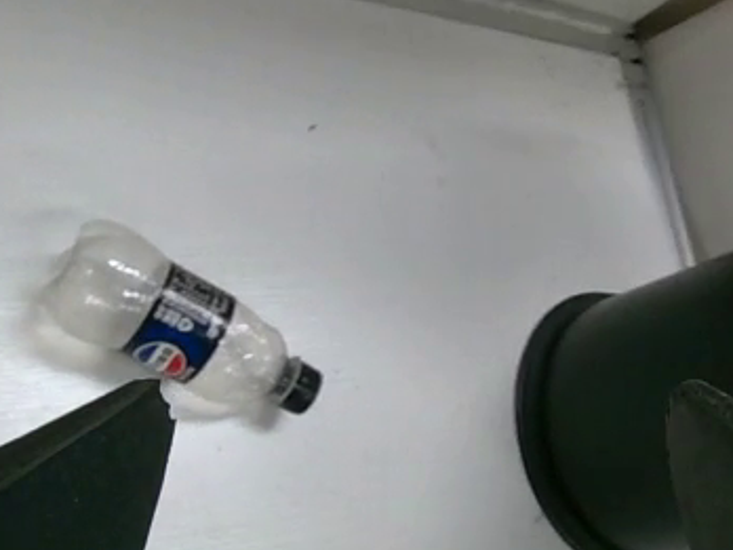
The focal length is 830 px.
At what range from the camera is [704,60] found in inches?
32.46

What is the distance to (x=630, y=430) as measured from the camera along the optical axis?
526 millimetres

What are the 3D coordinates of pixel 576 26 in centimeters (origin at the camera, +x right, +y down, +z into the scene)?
(20.4, -24.2, 79.3)

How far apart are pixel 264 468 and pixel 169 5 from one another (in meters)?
0.303

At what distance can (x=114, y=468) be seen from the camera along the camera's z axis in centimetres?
13.0

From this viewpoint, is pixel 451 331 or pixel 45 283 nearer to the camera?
pixel 45 283

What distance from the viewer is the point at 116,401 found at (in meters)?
0.136

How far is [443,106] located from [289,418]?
11.34 inches

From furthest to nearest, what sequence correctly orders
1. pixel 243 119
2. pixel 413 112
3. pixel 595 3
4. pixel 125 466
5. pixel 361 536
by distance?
pixel 595 3 > pixel 413 112 > pixel 243 119 > pixel 361 536 > pixel 125 466

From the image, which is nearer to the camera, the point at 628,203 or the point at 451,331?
the point at 451,331

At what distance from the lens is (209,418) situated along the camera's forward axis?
0.485 m

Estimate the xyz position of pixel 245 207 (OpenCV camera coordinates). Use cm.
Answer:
(-7.6, -4.3, 53.9)

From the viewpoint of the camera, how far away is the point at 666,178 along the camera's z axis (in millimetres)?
814

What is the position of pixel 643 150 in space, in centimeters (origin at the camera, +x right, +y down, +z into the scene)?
(27.2, -12.2, 79.1)

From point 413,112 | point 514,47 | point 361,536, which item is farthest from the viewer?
point 514,47

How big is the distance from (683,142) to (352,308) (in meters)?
0.468

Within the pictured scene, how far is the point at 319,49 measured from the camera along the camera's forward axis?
61.0cm

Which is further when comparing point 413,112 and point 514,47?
point 514,47

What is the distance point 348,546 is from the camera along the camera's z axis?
19.87 inches

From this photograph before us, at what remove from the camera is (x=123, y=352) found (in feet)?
1.451

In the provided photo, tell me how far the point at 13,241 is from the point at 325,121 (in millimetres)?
226

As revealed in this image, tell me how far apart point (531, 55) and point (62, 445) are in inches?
27.18

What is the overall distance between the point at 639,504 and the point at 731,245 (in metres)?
0.366
